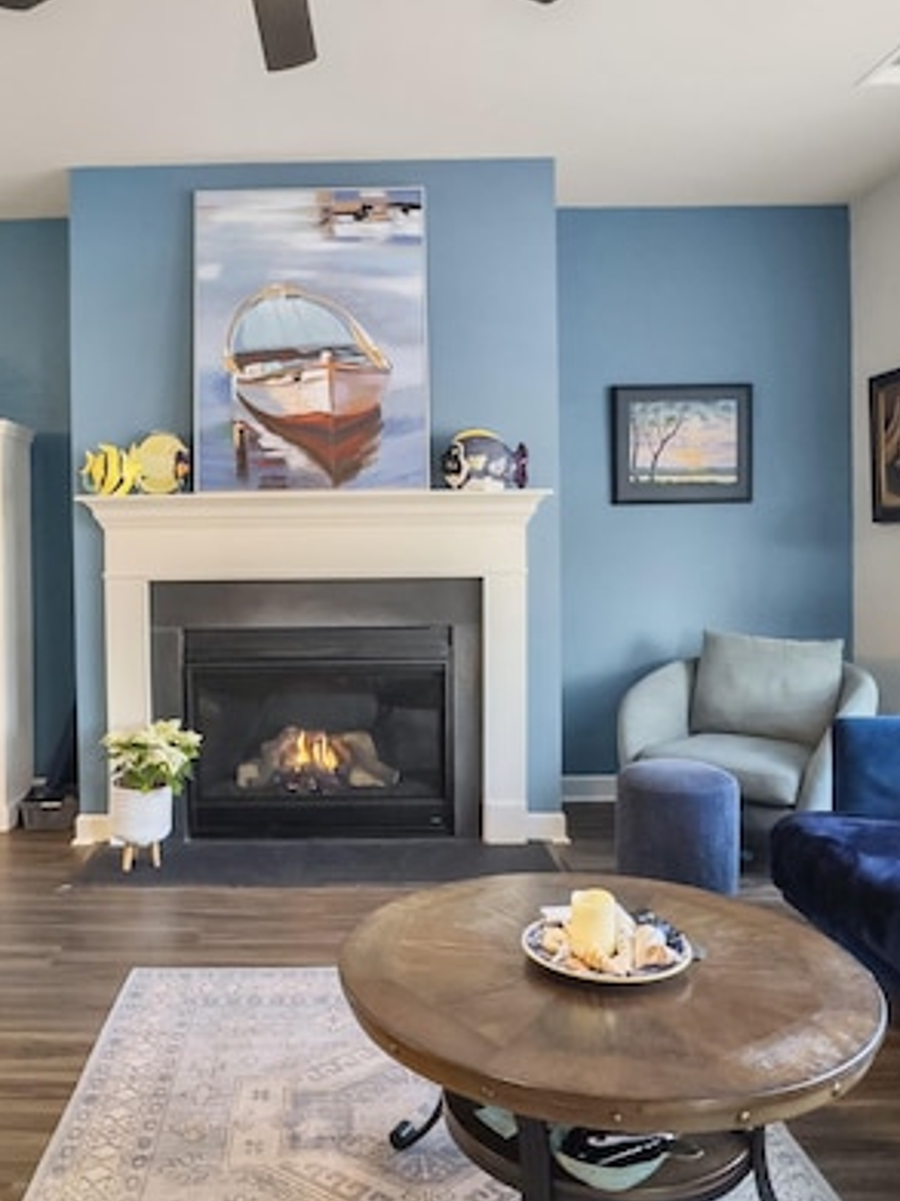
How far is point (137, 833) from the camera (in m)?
3.602
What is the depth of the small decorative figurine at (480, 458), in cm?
381.8
